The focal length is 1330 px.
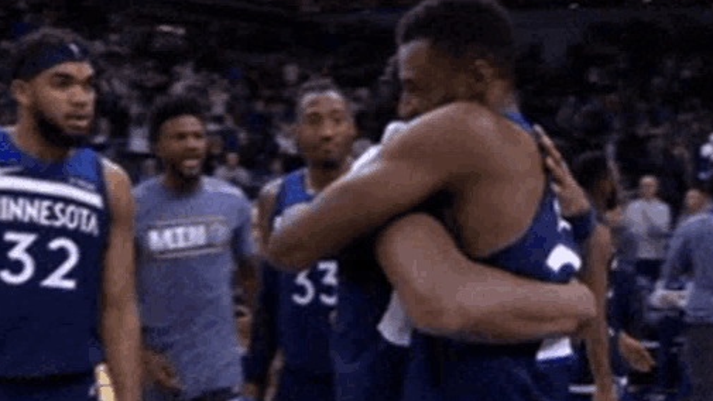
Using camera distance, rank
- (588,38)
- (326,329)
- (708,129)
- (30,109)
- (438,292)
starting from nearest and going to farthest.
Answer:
(438,292)
(30,109)
(326,329)
(708,129)
(588,38)

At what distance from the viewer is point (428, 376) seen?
8.18ft

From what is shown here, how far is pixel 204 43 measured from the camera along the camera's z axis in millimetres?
27090

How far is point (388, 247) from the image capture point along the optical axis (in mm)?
2413

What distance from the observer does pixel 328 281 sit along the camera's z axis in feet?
14.4

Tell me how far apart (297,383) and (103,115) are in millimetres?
13471

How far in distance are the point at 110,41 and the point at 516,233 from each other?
21.1 metres

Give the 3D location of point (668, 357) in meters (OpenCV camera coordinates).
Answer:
(2.51, 1.27, 10.68)

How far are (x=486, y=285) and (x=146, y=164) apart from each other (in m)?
10.9

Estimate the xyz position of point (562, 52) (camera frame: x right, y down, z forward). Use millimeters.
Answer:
(4658, -3334, 29993)

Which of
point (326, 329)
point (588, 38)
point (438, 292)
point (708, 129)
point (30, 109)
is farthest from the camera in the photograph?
point (588, 38)

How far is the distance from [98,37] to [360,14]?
879 centimetres

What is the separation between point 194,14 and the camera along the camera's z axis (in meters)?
28.0

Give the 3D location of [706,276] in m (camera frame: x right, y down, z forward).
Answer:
(1.87, 0.40, 7.09)

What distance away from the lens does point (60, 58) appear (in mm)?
3490

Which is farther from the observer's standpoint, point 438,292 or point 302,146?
point 302,146

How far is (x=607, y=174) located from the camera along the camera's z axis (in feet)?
17.6

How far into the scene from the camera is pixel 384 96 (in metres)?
3.41

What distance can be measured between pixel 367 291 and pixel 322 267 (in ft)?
5.88

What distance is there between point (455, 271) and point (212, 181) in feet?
9.25

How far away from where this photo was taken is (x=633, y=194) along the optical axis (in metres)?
16.1

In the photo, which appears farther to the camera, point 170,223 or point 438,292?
point 170,223

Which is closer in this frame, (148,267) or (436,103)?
(436,103)
